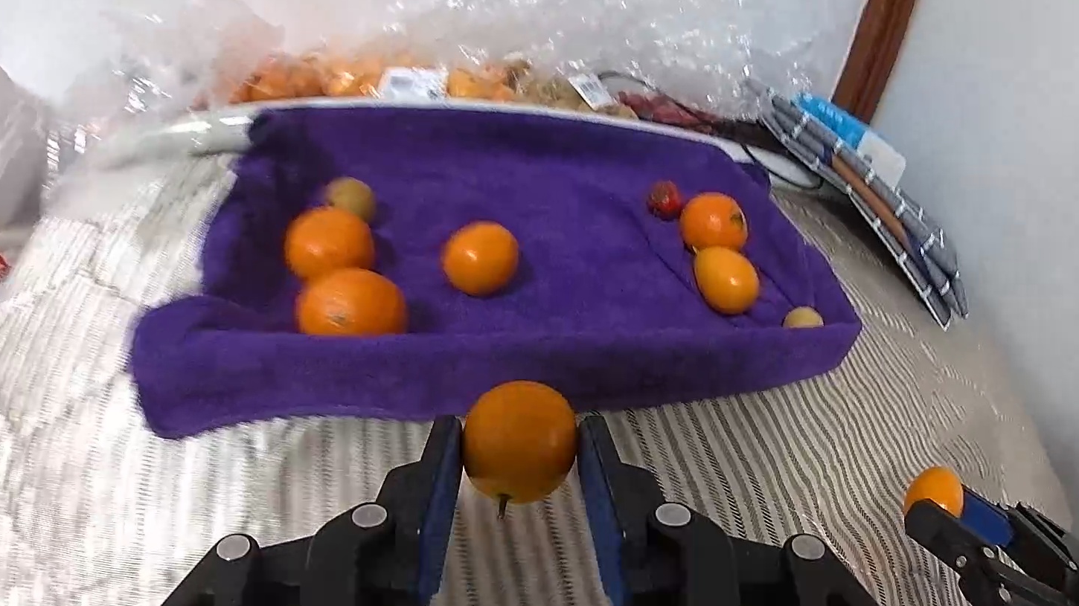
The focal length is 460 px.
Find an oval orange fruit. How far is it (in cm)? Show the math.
Pixel: (478, 254)
Opposite edges: (448, 278), (515, 238)
Apparent size = sqrt((515 - 448)^2 + (278 - 238)^2) = 78 px
Actual size: about 3.6 cm
Depth = focal length * actual size / apparent size = 460 * 3.6 / 78 = 21.2 cm
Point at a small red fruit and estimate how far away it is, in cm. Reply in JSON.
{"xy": [664, 200], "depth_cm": 28.4}
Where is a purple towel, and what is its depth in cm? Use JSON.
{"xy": [602, 314], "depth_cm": 22.4}
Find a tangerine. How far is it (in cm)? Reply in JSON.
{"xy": [350, 301], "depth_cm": 15.6}
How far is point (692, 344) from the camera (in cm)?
17.6
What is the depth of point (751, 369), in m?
0.196
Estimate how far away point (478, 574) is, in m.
0.136
